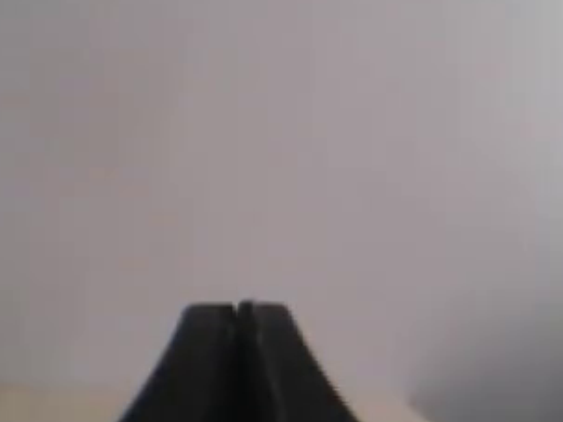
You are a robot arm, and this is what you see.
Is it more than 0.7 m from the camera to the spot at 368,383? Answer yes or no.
yes
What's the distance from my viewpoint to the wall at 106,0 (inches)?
The wall at 106,0 sits about 25.5 in away.
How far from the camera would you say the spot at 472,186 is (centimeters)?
101.9 cm or so.
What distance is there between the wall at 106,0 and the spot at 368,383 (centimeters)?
I'd say 62.7 cm.
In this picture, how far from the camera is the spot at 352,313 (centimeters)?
Roughly 102.2 cm from the viewpoint.
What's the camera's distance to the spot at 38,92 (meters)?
That's 0.659 m.
